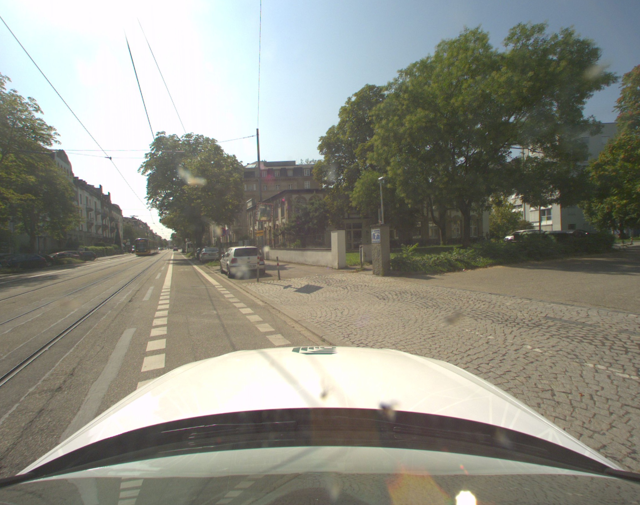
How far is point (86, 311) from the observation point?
6.21m

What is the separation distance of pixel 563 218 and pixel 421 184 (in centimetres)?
5091

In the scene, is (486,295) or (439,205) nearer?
(486,295)

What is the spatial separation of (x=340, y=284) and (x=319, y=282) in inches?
29.2

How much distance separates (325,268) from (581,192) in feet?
47.8

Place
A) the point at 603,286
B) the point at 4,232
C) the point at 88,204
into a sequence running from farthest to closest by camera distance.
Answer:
the point at 88,204 → the point at 4,232 → the point at 603,286

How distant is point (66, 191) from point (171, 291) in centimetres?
2896

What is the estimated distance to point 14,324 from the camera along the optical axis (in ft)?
17.1

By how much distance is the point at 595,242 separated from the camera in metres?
17.1

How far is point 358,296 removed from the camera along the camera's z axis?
7354 mm

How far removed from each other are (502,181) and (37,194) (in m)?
39.4

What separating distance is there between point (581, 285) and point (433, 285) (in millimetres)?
3551

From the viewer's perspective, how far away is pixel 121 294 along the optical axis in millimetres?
8415

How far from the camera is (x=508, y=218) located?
1823 inches

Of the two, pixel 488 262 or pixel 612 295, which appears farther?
pixel 488 262

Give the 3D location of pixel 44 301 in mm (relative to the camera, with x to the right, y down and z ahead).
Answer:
(-8113, 1428, 7670)

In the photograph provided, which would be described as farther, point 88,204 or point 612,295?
point 88,204

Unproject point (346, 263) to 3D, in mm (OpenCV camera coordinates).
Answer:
(1343, 549, 13922)

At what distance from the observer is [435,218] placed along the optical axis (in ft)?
112

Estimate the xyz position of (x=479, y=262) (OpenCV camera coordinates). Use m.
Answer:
(6.67, 0.42, 11.58)

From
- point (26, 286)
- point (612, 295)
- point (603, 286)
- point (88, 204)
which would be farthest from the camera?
point (88, 204)

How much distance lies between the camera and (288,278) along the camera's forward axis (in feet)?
35.5

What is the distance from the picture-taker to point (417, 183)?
1602 centimetres
